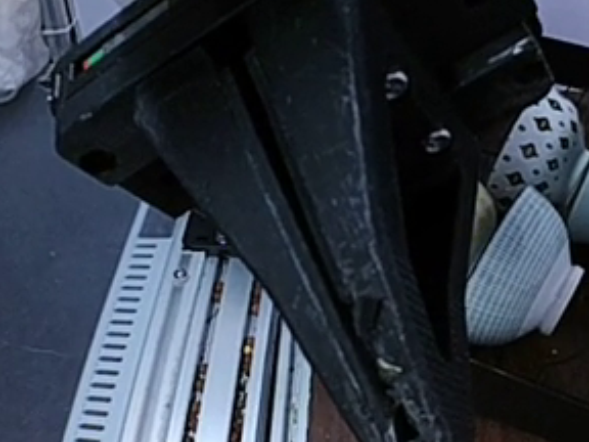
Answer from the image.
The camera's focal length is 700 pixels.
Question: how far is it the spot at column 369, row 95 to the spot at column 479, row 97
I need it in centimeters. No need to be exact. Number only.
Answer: 5

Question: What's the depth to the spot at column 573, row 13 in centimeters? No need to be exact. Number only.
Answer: 68

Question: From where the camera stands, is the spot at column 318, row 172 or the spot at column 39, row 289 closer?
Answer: spot at column 318, row 172

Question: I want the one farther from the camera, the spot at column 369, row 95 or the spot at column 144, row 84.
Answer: spot at column 144, row 84

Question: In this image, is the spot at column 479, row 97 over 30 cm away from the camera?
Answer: No.

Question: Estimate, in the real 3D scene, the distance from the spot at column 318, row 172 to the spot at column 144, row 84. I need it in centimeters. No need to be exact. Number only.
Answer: 4

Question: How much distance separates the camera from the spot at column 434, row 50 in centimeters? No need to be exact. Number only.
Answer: 14

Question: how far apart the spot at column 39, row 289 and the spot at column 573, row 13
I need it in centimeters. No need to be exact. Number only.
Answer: 59

